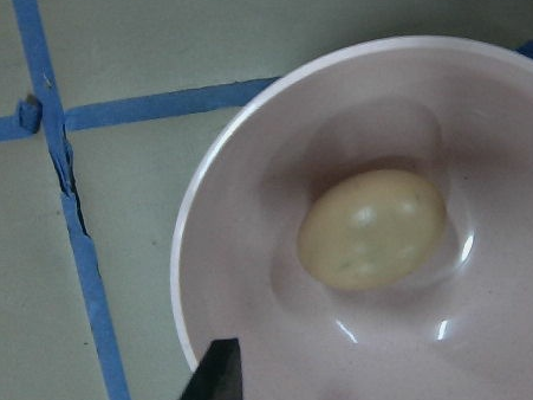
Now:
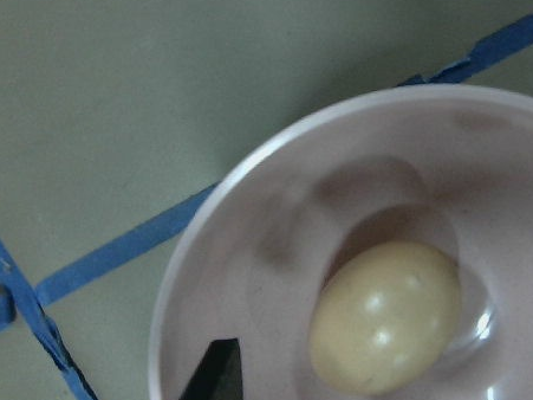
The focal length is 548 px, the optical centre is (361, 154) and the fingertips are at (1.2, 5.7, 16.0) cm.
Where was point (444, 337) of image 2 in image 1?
[413, 263]
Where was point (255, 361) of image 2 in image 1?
[249, 235]
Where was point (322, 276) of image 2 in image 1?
[327, 181]
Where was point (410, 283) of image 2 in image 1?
[403, 208]
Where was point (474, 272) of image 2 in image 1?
[454, 227]
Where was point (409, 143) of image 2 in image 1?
[445, 101]
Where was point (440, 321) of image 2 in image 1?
[415, 249]
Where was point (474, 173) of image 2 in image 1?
[487, 146]
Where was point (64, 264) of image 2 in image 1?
[100, 100]
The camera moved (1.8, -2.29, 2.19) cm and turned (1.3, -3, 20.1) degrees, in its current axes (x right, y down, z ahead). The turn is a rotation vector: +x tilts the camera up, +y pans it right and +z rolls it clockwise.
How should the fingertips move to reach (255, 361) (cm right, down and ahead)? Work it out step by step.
Match in image 1: (249, 235)
Lens distortion: small
Corrected for the turn = (249, 235) rotated by (-1.3, 3, -20.1) degrees = (314, 275)
Parallax in y = 275 - 361 = -86 px
Pixels from centre = 275 - 154 = 121 px
Depth = (focal length × move down - pixels from centre × move ahead) / parallax = (548 × (-2.29) - 121 × 2.19) / (-86) = (-1254.92 - 264.99) / (-86) = -1519.91 / (-86) = 17.7 cm
Right of the camera = (x - centre x) × depth / focal length = (255 - 361) × 17.7 / 548 = -3.4 cm
Down from the camera = (y - centre y) × depth / focal length = (361 - 154) × 17.7 / 548 = 6.7 cm
From the fingertips = (right, down, depth) - fingertips = (-3.4, 6.7, 17.7) - (1.2, 5.7, 16.0) = (-4.6, 1.0, 1.7) cm
Between the fingers? no
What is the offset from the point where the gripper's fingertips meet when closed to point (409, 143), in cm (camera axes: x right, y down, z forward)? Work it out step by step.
Match in image 1: (445, 101)
Lens distortion: small
Corrected for the turn = (445, 101) rotated by (-1.3, 3, -20.1) degrees = (452, 82)
Parallax in y = 82 - 143 = -61 px
Pixels from centre = 82 - 154 = -72 px
Depth = (focal length × move down - pixels from centre × move ahead) / parallax = (548 × (-2.29) - (-72) × 2.19) / (-61) = (-1254.92 - (-157.68)) / (-61) = -1097.24 / (-61) = 18.0 cm
Right of the camera = (x - centre x) × depth / focal length = (409 - 361) × 18.0 / 548 = 1.6 cm
Down from the camera = (y - centre y) × depth / focal length = (143 - 154) × 18.0 / 548 = -0.4 cm
From the fingertips = (right, down, depth) - fingertips = (1.6, -0.4, 18.0) - (1.2, 5.7, 16.0) = (0.4, -6.1, 2.0) cm
Between the fingers? no
